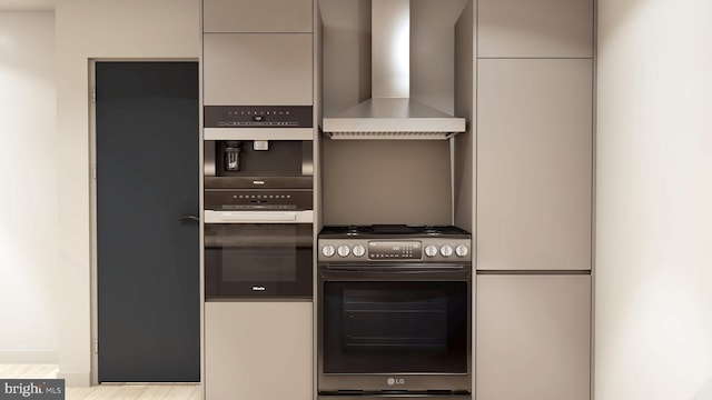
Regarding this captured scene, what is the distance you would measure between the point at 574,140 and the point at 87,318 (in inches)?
123

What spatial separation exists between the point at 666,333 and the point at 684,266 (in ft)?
1.01

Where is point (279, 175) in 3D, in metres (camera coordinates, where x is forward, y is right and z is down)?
(3.03, -0.41, -0.13)

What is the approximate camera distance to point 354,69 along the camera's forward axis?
3.56m

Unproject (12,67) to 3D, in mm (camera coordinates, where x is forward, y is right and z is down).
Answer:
(3936, -2383, -923)

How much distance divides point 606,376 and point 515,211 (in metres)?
0.91

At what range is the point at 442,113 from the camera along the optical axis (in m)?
3.24

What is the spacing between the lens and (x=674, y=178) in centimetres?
215

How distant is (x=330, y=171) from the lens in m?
3.55

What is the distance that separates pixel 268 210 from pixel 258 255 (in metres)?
0.24

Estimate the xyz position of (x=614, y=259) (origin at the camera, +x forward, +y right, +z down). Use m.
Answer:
(2.69, 1.23, 0.28)

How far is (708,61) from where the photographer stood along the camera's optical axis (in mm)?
1934

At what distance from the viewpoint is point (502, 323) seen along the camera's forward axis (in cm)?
294

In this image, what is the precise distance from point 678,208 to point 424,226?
1.60 m

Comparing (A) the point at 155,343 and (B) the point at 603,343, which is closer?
(B) the point at 603,343

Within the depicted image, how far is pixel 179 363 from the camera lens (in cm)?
367

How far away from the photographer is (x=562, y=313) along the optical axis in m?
2.93

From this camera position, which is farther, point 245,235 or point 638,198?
point 245,235

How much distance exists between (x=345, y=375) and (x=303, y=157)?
1.16 meters

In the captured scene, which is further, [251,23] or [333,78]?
[333,78]

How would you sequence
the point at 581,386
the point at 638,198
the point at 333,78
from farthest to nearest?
the point at 333,78, the point at 581,386, the point at 638,198

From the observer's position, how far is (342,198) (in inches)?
140

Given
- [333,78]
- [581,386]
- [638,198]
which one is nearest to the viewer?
[638,198]
